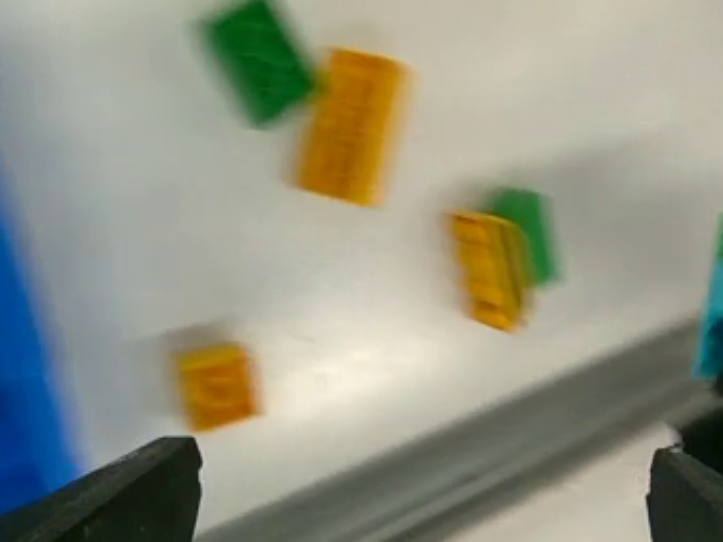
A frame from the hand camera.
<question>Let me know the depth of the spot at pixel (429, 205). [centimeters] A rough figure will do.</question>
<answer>43</answer>
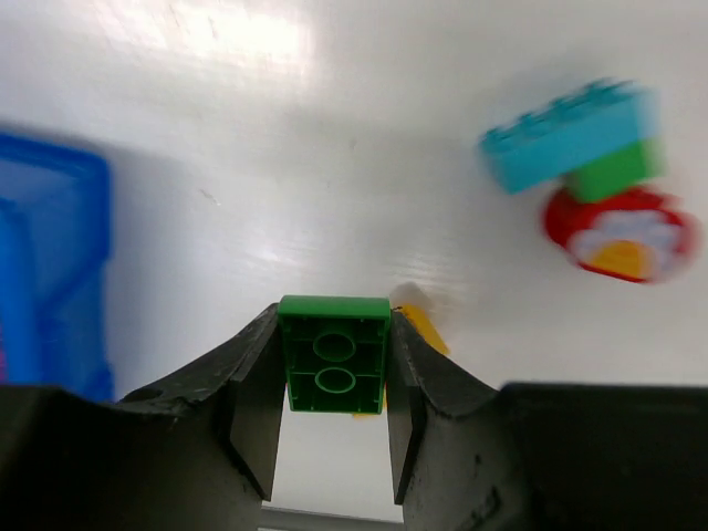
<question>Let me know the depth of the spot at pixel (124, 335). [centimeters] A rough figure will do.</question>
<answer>26</answer>
